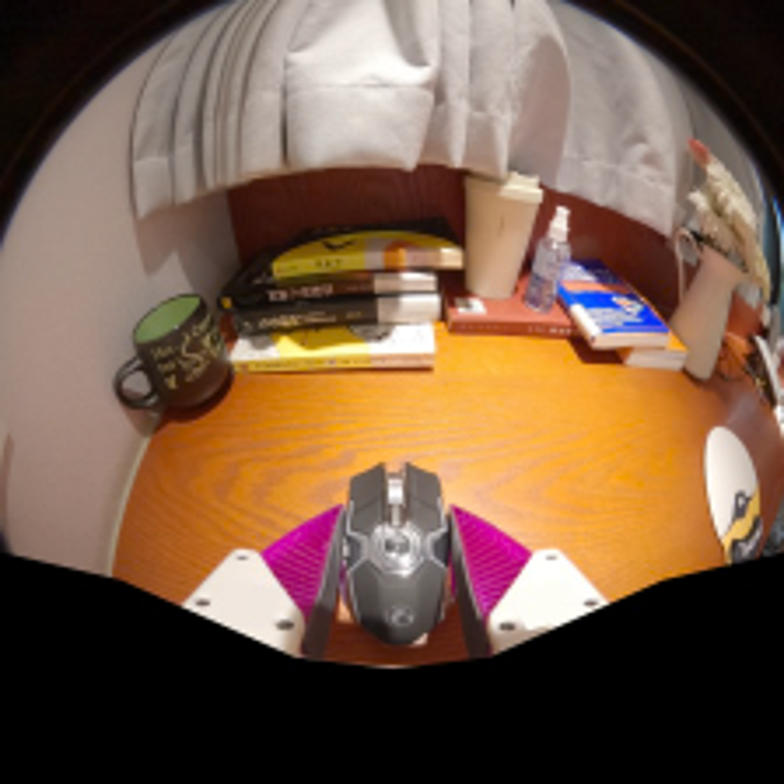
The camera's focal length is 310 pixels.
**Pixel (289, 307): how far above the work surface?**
About 5.3 cm.

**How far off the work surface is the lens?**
About 20.6 cm.

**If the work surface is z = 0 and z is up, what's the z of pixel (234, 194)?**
About 16.7 cm.

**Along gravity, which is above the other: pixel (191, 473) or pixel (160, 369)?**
Pixel (160, 369).

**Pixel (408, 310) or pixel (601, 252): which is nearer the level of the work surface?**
Pixel (408, 310).

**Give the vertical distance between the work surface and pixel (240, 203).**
About 14.8 cm.

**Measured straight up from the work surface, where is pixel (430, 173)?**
About 16.7 cm.

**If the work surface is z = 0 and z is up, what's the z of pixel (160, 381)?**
About 5.9 cm.

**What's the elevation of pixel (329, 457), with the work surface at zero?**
About 0.0 cm.

